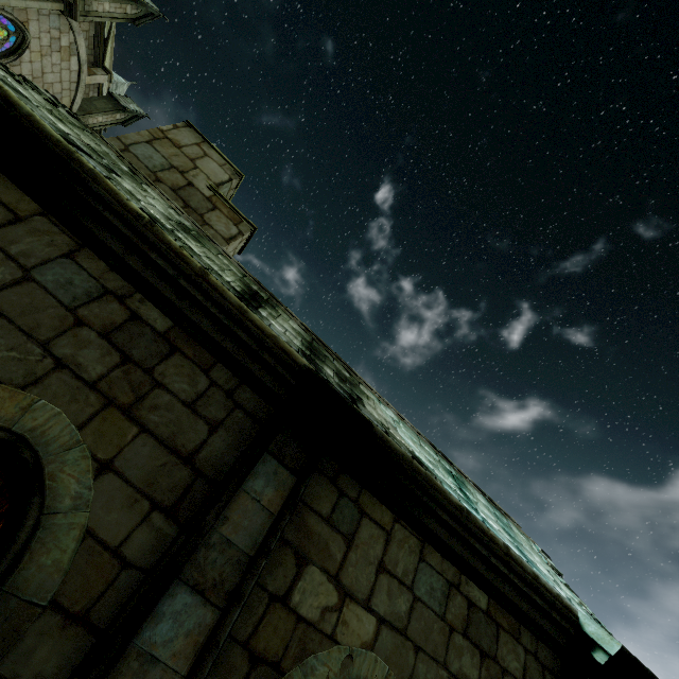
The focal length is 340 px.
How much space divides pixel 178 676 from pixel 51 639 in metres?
0.65

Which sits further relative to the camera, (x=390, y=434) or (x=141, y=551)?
(x=390, y=434)

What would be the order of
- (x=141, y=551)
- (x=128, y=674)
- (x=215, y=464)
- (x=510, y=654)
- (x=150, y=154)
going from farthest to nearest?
(x=150, y=154) → (x=510, y=654) → (x=215, y=464) → (x=141, y=551) → (x=128, y=674)

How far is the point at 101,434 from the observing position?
2.15 meters

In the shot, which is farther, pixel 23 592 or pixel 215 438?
pixel 215 438

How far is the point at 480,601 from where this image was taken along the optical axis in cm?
321

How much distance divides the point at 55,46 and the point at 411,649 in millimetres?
25176

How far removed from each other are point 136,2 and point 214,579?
999 inches

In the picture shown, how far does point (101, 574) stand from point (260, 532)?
883 mm

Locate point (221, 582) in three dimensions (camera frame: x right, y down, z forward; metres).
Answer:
(-0.71, 1.46, 2.04)

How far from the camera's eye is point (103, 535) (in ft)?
6.40

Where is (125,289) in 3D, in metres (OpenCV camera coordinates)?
(-1.65, -0.39, 2.63)

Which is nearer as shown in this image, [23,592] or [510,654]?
[23,592]

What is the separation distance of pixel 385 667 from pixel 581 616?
241 cm

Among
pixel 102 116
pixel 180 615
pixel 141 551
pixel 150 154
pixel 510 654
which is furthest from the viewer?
pixel 102 116

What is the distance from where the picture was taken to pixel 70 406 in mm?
2121

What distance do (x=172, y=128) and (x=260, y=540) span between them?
6548 millimetres

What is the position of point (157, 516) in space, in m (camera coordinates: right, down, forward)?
(-1.14, 1.11, 2.13)

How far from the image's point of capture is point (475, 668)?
288 cm

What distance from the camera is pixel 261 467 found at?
97.3 inches

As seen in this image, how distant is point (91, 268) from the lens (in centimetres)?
255

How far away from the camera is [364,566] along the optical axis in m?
2.73

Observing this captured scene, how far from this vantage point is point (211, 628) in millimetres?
1923
